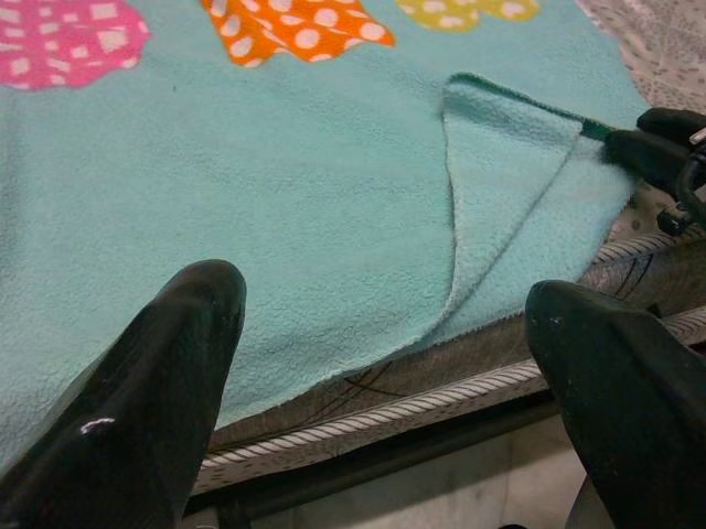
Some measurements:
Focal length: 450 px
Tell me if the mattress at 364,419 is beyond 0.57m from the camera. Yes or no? No
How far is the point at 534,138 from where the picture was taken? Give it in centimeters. I'd say 28.2cm.
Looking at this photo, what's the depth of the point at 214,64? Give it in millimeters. The depth is 302mm.
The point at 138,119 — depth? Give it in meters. Looks like 0.264m.
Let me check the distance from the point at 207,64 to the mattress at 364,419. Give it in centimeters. Around 25.1cm.
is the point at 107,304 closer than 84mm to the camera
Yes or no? No
